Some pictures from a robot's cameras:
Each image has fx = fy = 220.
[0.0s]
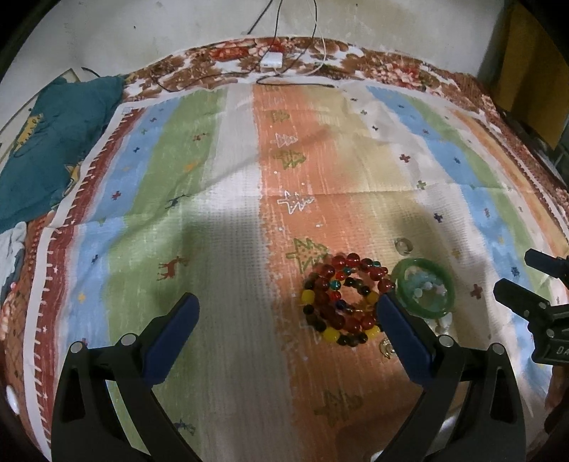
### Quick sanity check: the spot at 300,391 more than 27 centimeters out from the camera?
No

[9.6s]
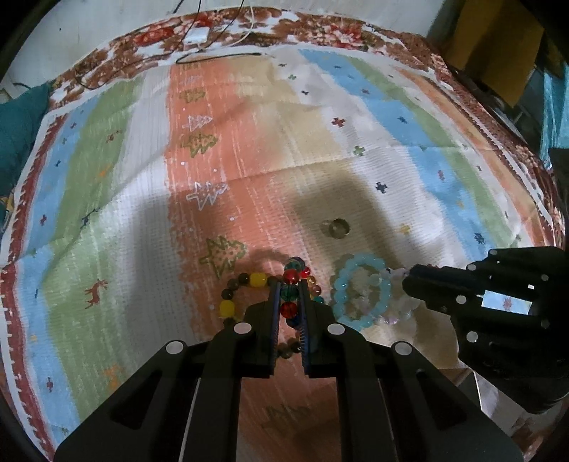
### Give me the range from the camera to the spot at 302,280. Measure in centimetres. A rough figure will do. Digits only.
12

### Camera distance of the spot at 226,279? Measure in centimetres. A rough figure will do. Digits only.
18

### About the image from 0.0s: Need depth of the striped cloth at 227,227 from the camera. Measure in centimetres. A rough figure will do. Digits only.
23

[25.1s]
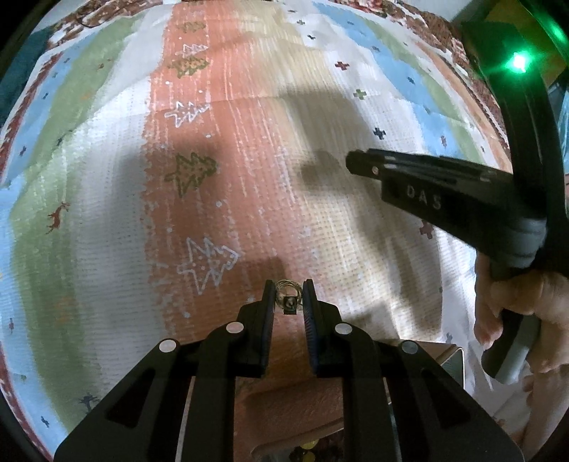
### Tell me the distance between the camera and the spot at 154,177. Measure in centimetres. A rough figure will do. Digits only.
14

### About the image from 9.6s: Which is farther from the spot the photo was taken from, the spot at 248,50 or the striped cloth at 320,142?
spot at 248,50

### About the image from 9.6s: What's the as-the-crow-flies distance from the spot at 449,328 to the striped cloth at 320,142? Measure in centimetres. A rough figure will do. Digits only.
27

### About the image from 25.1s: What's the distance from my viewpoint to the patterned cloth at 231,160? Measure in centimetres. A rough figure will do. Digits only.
16

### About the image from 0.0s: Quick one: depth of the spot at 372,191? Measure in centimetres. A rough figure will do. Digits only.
27

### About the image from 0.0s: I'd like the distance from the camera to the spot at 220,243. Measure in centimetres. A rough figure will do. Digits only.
22

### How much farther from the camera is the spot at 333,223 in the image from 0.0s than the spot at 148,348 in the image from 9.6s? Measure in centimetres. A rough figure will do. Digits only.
10

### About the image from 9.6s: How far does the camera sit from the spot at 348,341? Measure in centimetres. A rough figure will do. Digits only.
7

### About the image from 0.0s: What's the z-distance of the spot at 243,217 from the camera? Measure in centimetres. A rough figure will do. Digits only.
24

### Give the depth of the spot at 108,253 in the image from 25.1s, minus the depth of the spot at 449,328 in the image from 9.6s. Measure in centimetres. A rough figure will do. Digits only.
-5

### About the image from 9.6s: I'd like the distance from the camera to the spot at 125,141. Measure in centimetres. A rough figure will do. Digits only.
22

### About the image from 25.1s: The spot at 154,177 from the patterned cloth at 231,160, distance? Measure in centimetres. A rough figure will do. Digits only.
6

